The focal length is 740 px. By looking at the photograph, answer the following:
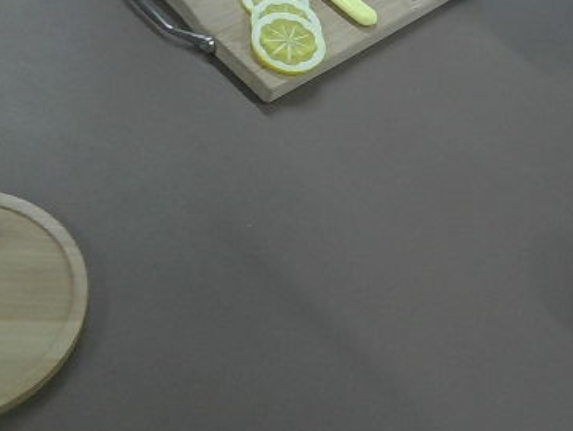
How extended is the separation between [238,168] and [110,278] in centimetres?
11.7

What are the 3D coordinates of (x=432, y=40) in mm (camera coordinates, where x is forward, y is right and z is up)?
(637, 129, 155)

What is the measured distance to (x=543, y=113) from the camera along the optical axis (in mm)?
616

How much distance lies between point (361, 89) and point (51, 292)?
0.934ft

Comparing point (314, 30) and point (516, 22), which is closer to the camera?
point (314, 30)

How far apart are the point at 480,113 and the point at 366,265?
0.193 meters

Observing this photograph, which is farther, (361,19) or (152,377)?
(361,19)

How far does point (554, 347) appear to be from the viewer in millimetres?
486

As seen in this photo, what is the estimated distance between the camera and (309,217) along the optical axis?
49.9cm

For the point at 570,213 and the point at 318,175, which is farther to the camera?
the point at 570,213

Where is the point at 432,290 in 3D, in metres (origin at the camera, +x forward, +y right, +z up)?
(0.489, 0.098, -0.050)

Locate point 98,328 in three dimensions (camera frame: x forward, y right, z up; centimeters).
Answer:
(42.5, -10.4, -6.3)

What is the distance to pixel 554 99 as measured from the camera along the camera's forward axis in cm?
63.2

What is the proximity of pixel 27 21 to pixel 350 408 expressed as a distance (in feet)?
1.154

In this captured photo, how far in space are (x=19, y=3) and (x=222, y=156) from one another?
0.191 metres

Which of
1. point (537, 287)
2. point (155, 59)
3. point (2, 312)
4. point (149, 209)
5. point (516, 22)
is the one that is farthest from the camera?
point (516, 22)

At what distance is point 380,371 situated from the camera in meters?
0.448

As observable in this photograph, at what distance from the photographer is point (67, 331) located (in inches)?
16.21

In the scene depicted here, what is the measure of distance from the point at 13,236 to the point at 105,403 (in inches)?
4.38

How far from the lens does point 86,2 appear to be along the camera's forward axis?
0.562 m

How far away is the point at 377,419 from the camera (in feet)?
1.412

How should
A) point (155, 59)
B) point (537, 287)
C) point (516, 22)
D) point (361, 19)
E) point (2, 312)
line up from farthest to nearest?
point (516, 22) → point (361, 19) → point (155, 59) → point (537, 287) → point (2, 312)

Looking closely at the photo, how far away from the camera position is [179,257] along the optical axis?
46.0cm
